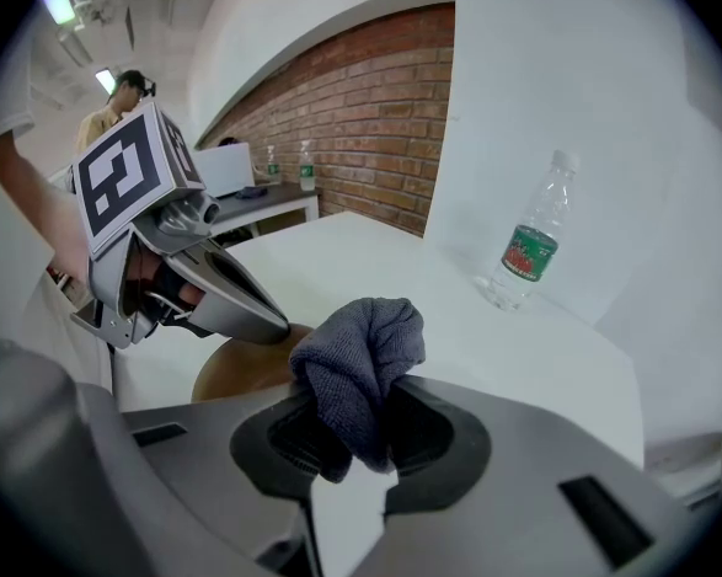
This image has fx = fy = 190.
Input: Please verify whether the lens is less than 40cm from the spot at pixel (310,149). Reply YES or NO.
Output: NO.
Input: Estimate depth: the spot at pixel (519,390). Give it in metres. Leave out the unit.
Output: 0.146
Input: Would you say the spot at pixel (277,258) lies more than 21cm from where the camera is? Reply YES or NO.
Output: YES.
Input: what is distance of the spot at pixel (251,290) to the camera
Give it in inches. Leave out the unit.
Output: 6.1
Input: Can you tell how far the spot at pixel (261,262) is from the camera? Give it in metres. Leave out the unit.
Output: 0.316
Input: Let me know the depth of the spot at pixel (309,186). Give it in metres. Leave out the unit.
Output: 0.795
